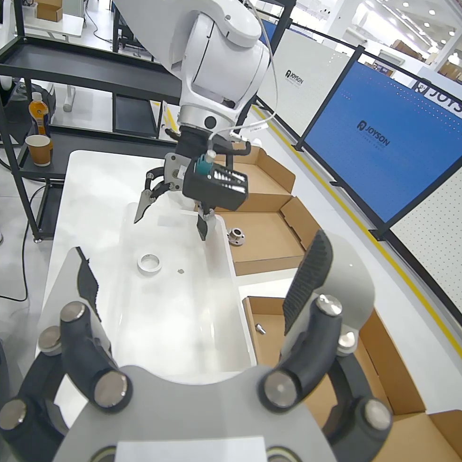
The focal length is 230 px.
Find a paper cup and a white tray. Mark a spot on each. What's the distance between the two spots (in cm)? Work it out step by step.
Paper cup: at (37, 143), depth ≈ 77.7 cm
White tray: at (178, 323), depth ≈ 39.0 cm
Difference across the image ≈ 68.4 cm
Depth difference = 77.7 − 39.0 = 38.7 cm
Straight-line distance = √(difference across the image² + depth difference²) = √(68.4² + 38.7²) = 78.6 cm
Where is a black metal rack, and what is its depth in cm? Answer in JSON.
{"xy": [134, 81], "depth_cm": 70.8}
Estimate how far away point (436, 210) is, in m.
1.521
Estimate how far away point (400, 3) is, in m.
2.532
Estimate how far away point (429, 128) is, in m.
1.525
